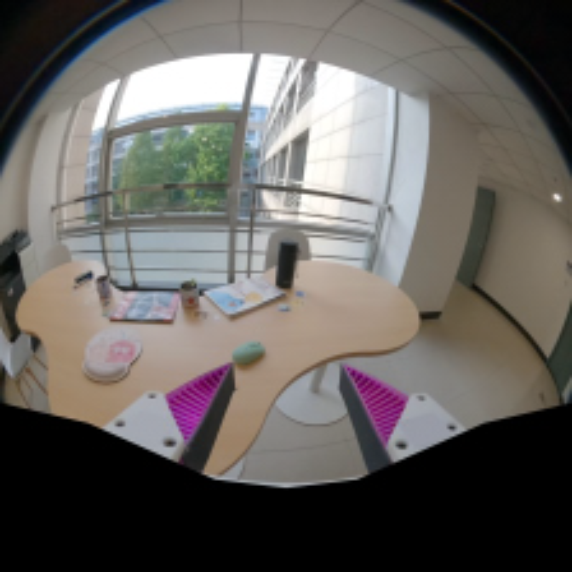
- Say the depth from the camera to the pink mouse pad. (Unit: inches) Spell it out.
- nineteen inches
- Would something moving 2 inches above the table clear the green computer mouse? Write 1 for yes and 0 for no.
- 1
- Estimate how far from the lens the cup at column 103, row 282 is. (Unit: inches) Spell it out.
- twenty-eight inches
